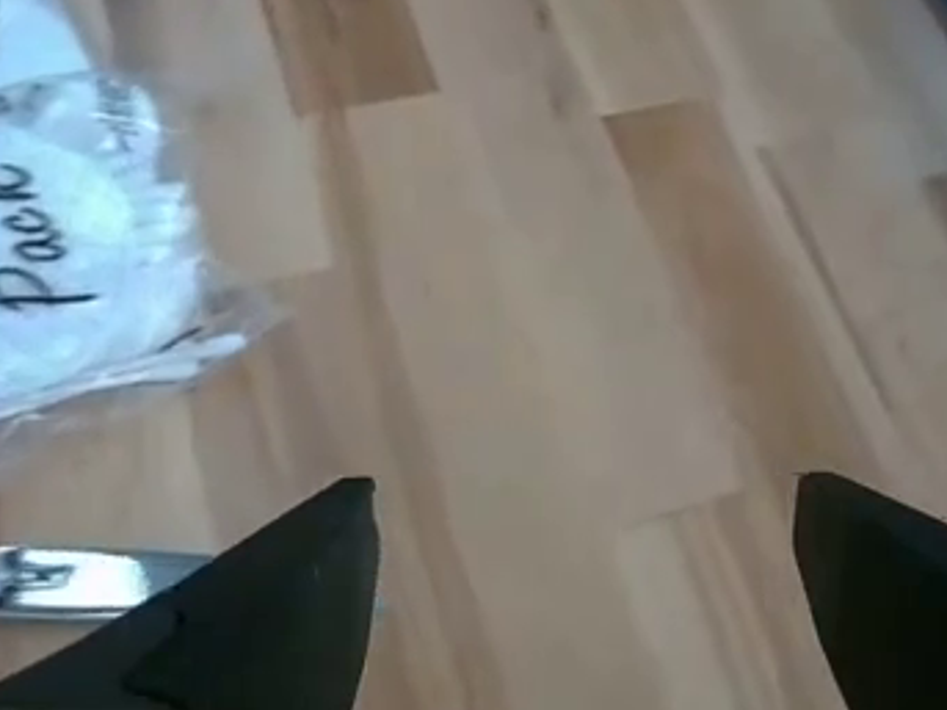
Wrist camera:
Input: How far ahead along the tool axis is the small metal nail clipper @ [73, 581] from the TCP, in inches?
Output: Roughly 2.4 in.
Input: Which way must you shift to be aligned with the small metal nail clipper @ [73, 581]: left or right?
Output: Left.
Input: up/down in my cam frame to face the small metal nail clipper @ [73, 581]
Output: Down.
